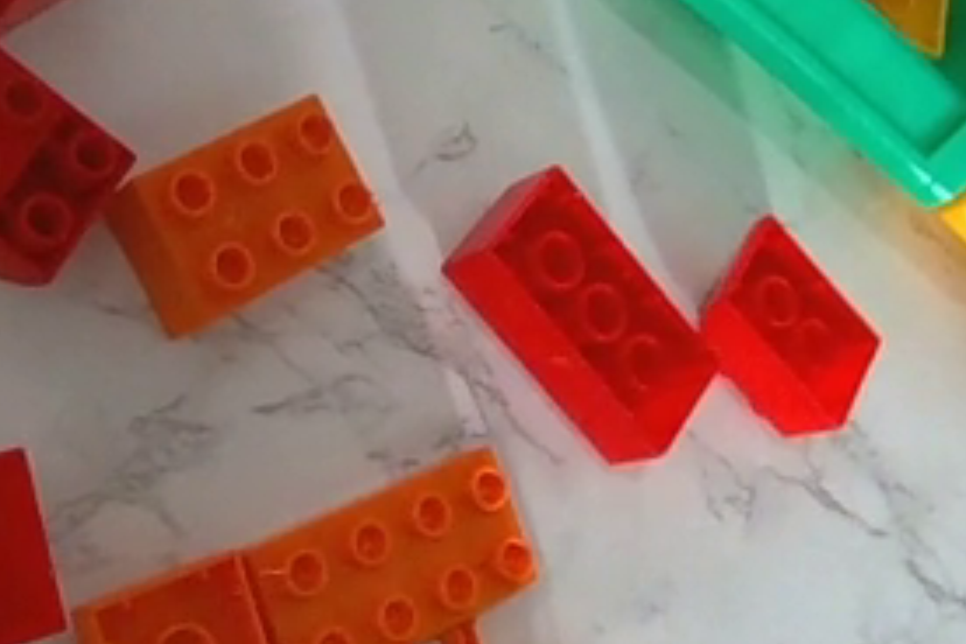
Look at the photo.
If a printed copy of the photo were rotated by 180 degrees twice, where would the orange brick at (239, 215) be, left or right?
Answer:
left
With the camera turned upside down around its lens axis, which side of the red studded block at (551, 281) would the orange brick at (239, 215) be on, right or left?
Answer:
right
